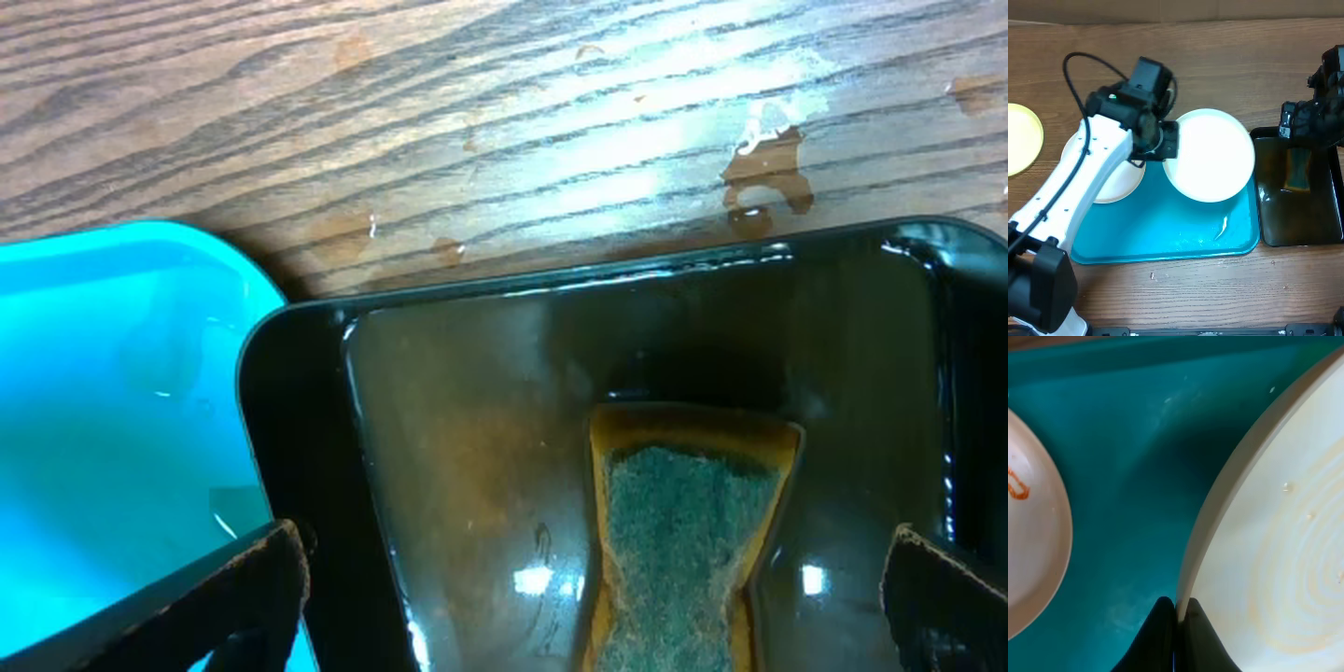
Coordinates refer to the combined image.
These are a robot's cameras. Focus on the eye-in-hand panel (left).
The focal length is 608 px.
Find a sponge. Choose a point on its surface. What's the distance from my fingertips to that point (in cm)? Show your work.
Where the fingertips would meet: pixel (590, 556), depth ≈ 9.5 cm
Sponge: pixel (691, 514), depth ≈ 15.3 cm
Forward = object depth − fingertip depth = 15.3 − 9.5 = 5.8 cm
Right of the fingertips ≈ 2.5 cm
Down from the fingertips ≈ 1.1 cm
Distance = √(forward² + right² + down²) = √(5.8² + 2.5² + 1.1²) = 6.4 cm
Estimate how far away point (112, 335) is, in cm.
20.7
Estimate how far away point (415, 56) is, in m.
0.170
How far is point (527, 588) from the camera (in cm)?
20.0
